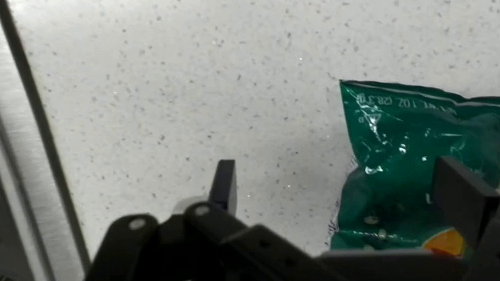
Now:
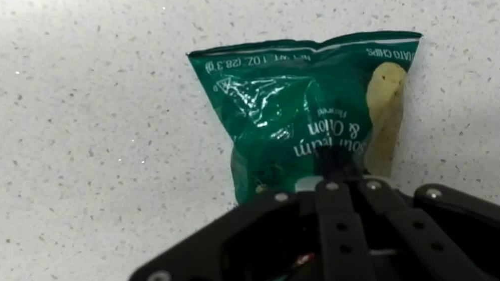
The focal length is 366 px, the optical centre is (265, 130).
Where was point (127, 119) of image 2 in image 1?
[258, 159]
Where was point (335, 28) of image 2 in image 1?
[467, 80]
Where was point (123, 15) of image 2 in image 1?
[263, 65]
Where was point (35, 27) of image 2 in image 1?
[181, 75]
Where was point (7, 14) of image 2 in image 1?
[158, 62]
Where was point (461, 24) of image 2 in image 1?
out of view
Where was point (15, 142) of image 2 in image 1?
[156, 176]
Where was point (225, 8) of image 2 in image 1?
[359, 59]
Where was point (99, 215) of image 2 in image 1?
hidden
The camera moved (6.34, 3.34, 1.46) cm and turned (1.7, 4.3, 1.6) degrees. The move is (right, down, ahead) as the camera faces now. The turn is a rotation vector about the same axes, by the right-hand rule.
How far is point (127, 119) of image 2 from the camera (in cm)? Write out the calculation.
Match in image 1: (258, 159)
Lens distortion: small
Without the rotation = (258, 159) rotated by (-1.7, -4.3, -1.6) degrees = (231, 171)
Parallax in x = 231 - 127 = 104 px
Pixels from centre = 231 - 265 = -34 px
Depth = (focal length * move right - pixels from centre * move ahead) / parallax = (366 * 6.34 - (-34) * 1.46) / 104 = (2320.44 - (-49.64)) / 104 = 2370.08 / 104 = 22.8 cm
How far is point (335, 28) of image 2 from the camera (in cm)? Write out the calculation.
Match in image 1: (467, 80)
Lens distortion: small
Without the rotation = (467, 80) rotated by (-1.7, -4.3, -1.6) degrees = (431, 88)
Parallax in x = 431 - 335 = 96 px
Pixels from centre = 431 - 265 = 166 px
Depth = (focal length * move right - pixels from centre * move ahead) / parallax = (366 * 6.34 - 166 * 1.46) / 96 = (2320.44 - 242.36) / 96 = 2078.08 / 96 = 21.6 cm
